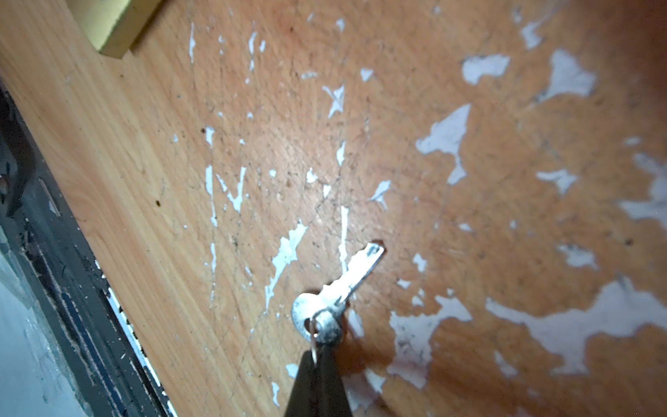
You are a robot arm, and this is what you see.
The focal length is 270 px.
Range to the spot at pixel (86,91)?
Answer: 13.2 cm.
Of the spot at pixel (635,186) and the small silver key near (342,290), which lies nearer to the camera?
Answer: The spot at pixel (635,186).
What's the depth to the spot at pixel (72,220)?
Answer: 16.6 cm.
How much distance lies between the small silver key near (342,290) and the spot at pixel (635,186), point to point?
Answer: 7.1 cm.
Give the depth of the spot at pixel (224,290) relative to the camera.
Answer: 11.4 cm.
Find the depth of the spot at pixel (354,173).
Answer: 8.1 cm.
